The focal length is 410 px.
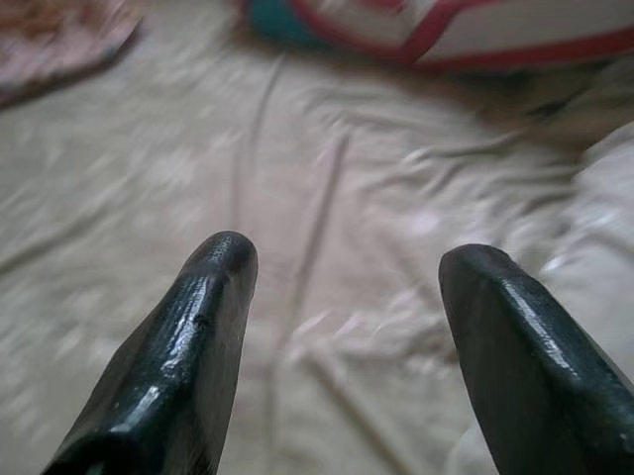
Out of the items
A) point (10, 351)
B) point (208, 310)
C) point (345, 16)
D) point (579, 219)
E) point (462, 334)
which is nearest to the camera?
point (208, 310)

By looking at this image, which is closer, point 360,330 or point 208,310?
point 208,310

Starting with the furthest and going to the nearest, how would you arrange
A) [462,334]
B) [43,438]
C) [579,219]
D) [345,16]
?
1. [345,16]
2. [579,219]
3. [43,438]
4. [462,334]

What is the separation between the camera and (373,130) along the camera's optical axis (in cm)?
69.5

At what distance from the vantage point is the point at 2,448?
346mm

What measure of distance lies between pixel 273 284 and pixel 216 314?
0.406 metres

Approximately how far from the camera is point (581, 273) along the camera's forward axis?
0.387 m

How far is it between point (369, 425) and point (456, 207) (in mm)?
339

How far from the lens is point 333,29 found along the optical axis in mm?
829

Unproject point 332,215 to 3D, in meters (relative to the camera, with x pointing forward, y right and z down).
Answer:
(0.554, 0.020, -0.031)

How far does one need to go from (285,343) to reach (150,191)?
32.4cm

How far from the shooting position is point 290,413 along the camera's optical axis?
1.200 feet

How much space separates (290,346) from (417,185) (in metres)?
0.325

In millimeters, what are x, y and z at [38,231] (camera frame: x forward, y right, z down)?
(520, -369, -9)

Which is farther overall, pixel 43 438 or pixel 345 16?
pixel 345 16

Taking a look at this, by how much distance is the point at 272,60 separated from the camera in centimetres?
86.9

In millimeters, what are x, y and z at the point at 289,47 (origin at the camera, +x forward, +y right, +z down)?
(912, -65, -442)

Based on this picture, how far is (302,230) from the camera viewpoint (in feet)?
1.745

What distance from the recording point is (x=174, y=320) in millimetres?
63

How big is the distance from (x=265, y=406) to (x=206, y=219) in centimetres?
27.3

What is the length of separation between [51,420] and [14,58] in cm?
81.3

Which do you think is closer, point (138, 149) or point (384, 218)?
point (384, 218)

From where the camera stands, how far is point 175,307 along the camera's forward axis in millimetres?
66
